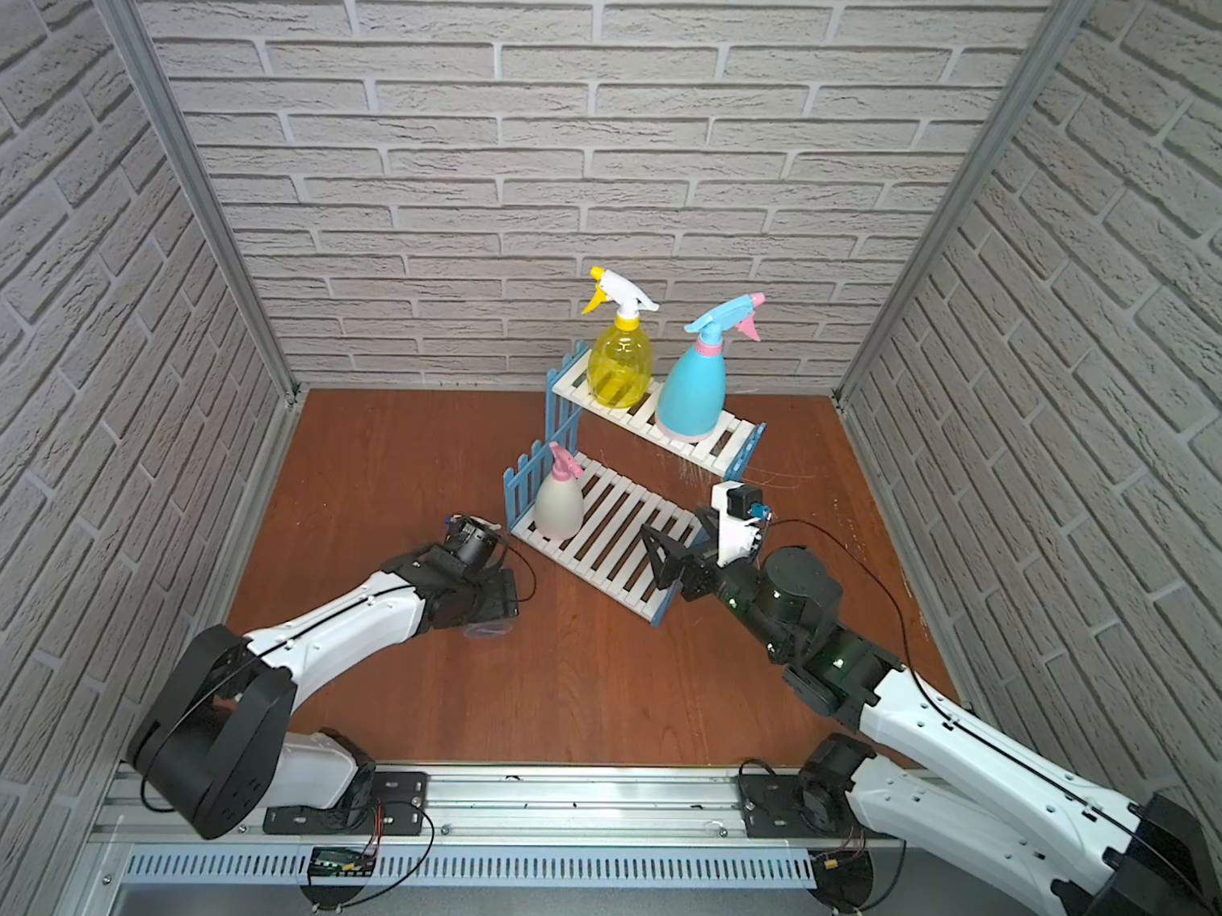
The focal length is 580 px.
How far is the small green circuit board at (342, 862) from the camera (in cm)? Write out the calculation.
Edges: (309, 862), (375, 862)
Physical size: about 8.6 cm
Apparent size = 375 - 309 = 66 px
Depth = focal length * physical size / apparent size = 580 * 8.6 / 66 = 75.6 cm
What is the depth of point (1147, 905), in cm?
39.1
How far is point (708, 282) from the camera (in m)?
1.07
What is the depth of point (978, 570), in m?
0.90
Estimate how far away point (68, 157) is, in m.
0.68
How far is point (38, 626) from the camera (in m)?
0.64
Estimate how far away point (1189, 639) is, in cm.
60.4
